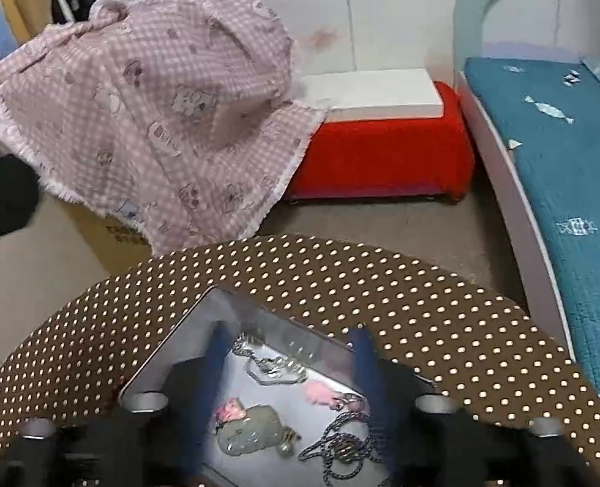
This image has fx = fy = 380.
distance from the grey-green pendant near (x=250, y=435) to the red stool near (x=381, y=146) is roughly 1043 millimeters
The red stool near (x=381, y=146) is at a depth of 1126 millimeters.
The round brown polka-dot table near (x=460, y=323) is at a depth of 247 millimeters.
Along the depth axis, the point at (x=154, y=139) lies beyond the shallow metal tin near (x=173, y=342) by 510 millimeters.
